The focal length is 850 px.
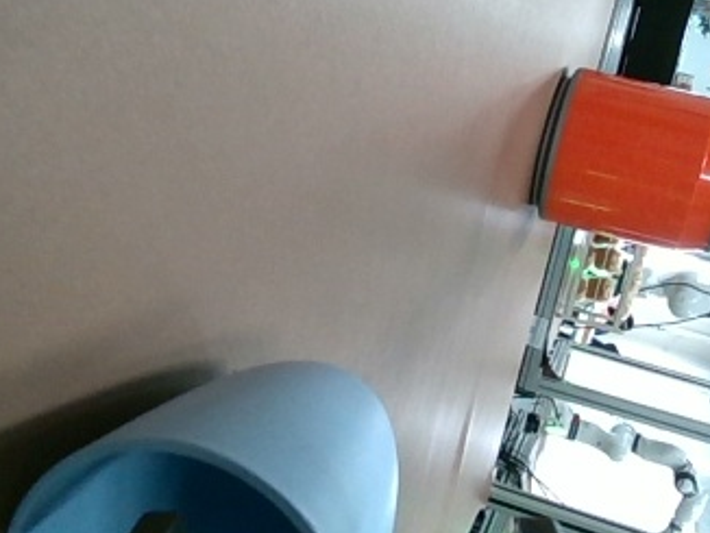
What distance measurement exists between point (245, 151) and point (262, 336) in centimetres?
7.6

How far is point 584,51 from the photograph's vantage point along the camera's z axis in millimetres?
1099

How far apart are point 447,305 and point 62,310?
46.4 cm

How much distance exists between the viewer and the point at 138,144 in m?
0.194

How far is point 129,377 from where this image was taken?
217mm

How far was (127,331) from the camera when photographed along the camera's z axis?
210 mm

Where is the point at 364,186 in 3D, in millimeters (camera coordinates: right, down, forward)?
(5, -34, 360)

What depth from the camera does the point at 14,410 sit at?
17.6cm

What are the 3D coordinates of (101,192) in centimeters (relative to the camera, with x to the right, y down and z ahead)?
(-5.4, -1.6, 18.5)

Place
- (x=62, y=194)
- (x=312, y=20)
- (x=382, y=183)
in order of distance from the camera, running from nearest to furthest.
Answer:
(x=62, y=194) → (x=312, y=20) → (x=382, y=183)

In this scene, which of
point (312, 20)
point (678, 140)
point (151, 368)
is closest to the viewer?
point (151, 368)

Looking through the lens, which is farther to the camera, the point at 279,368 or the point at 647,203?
the point at 647,203

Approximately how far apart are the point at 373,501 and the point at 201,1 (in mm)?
126

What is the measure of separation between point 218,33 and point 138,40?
0.035 meters

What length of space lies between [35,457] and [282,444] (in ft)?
0.183

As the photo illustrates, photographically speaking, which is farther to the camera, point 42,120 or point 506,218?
point 506,218

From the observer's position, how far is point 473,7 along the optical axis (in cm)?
46.1

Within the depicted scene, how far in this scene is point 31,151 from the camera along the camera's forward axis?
16.1 cm

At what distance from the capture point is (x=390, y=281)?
1.473 ft

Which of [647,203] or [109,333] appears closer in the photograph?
[109,333]

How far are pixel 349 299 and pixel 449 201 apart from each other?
0.178m

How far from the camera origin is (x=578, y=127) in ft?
2.953

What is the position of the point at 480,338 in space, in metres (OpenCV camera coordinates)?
(0.129, 0.074, 0.861)
